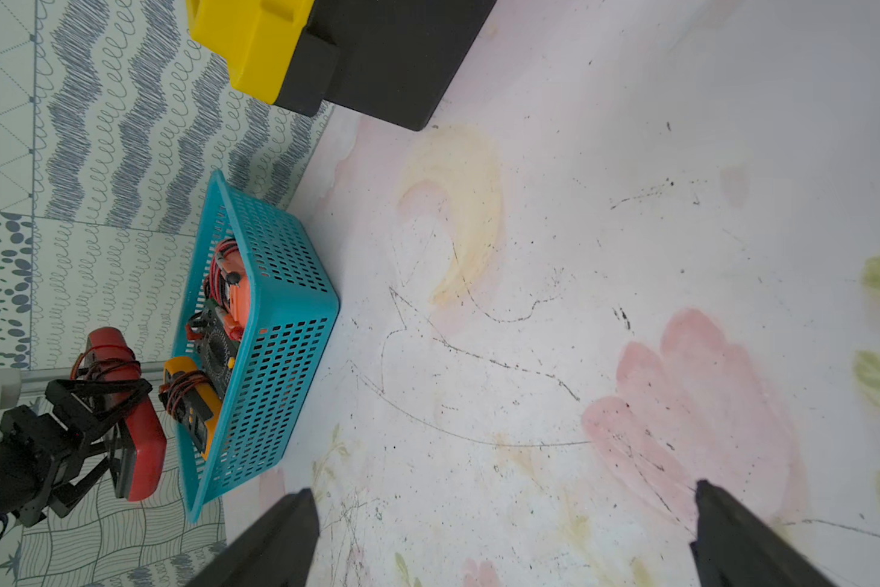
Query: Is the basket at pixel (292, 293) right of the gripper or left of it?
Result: left
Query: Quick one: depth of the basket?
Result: approx. 0.428 meters
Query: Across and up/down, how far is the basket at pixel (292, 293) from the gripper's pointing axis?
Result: 0.220 meters to the left, 0.113 meters down
